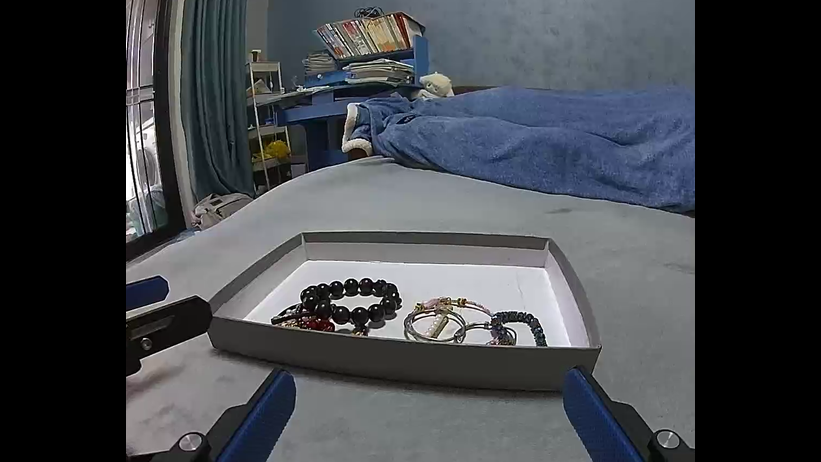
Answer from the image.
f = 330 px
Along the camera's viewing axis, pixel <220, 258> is forty-two centimetres out.
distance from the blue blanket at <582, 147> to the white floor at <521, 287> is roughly seventy-two centimetres
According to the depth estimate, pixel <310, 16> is one hundred ninety-four centimetres from the camera.
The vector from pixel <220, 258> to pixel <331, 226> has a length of nineteen centimetres.
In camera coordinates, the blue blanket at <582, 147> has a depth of eighty-four centimetres.
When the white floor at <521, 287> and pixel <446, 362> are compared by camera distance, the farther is the white floor at <521, 287>.
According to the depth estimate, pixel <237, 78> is one hundred eighty-two centimetres from the camera.
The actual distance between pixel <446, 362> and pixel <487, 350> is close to three centimetres.
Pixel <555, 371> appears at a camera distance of seventeen centimetres.
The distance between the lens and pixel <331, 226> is fifty-four centimetres.
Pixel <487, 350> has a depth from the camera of eighteen centimetres.
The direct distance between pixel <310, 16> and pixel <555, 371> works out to two hundred fifty-four centimetres.
